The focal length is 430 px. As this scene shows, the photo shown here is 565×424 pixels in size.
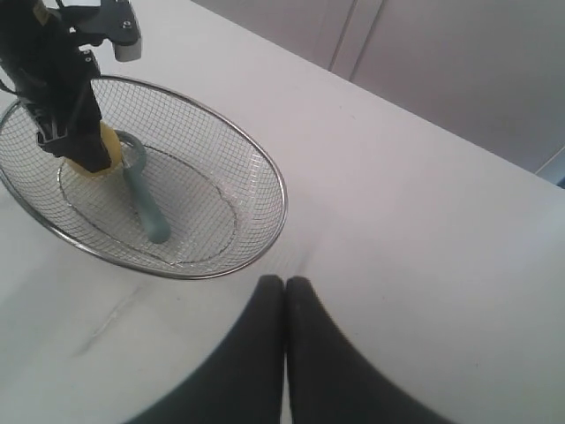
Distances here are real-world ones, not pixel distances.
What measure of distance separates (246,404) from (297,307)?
0.115 feet

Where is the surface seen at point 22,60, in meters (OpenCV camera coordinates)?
(-0.198, -0.102, 0.336)

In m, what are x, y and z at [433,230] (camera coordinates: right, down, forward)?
(0.193, 0.047, 0.556)

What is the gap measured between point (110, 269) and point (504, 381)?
0.42m

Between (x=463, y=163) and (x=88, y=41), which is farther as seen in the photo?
(x=463, y=163)

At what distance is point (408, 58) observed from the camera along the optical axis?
1119 millimetres

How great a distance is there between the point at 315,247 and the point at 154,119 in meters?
0.25

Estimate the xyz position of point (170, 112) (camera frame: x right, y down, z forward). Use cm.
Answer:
(-13.3, -9.7, 52.4)

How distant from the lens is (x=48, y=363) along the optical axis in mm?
379

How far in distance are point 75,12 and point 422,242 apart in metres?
0.44

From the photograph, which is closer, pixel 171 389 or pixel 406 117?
pixel 171 389

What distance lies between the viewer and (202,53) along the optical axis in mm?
673

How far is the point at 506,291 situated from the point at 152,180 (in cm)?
43.9

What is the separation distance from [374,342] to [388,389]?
41.0cm

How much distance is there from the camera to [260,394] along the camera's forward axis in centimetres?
6.6

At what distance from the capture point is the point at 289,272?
0.48m

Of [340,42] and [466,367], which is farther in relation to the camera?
[340,42]

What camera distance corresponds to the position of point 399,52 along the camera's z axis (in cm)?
111.8

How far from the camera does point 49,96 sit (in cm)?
36.7

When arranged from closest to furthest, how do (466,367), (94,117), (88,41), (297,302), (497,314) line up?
1. (297,302)
2. (88,41)
3. (94,117)
4. (466,367)
5. (497,314)

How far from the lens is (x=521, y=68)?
3.286ft

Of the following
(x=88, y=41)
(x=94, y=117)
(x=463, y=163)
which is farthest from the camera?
(x=463, y=163)

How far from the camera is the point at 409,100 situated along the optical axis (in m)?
1.20
